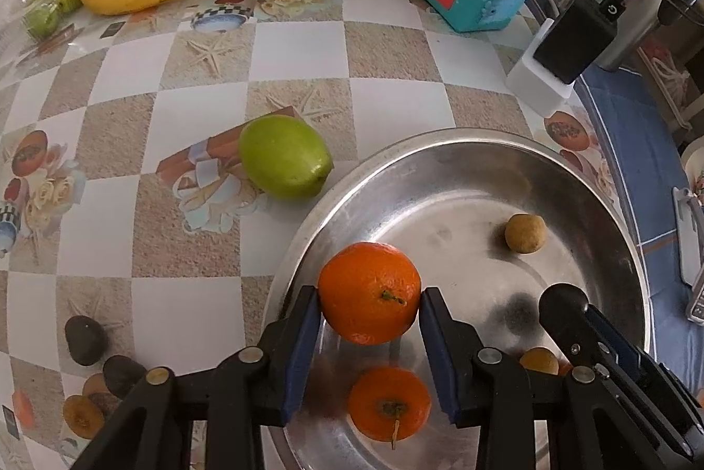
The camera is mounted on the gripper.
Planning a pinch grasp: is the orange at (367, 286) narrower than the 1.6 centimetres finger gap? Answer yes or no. no
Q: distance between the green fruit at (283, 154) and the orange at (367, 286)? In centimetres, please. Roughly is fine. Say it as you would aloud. seven centimetres
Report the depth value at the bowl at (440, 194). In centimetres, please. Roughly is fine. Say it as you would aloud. seventeen centimetres
